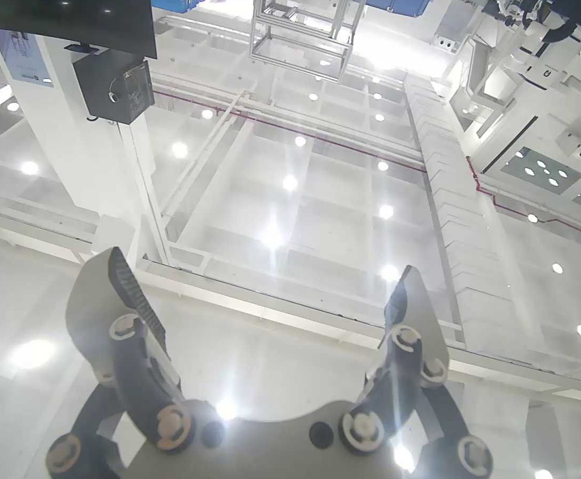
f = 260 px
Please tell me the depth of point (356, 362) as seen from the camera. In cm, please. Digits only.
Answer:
283.2
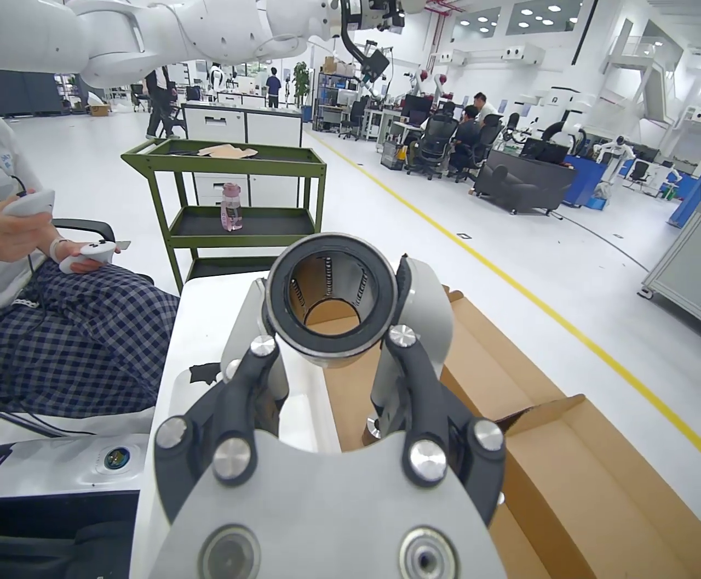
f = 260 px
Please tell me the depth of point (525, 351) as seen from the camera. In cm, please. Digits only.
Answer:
130.0
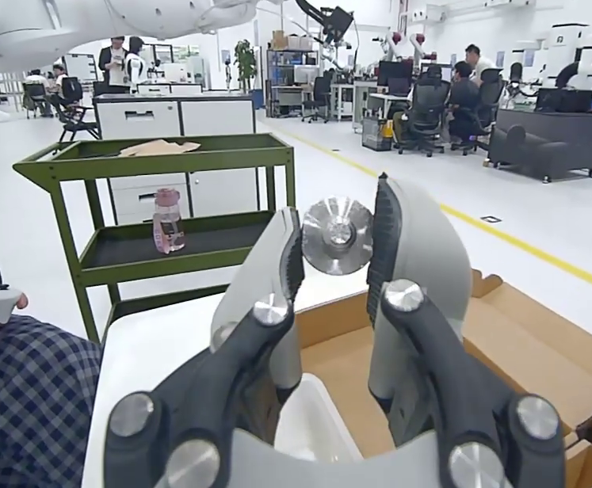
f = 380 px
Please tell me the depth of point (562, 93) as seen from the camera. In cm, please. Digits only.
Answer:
285.7
